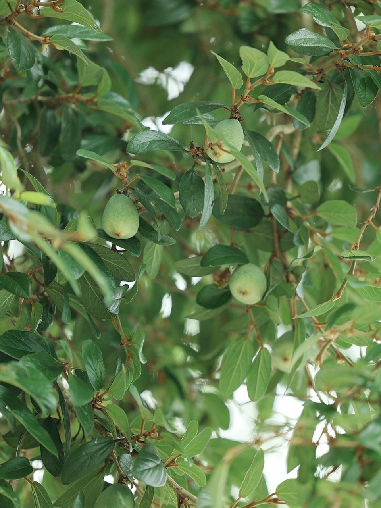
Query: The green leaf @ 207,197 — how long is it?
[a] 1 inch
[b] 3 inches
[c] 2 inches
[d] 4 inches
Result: [b] 3 inches
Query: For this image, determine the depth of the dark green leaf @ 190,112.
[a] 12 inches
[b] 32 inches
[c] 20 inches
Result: [b] 32 inches
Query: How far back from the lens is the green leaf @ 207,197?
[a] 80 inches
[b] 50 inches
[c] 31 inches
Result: [c] 31 inches
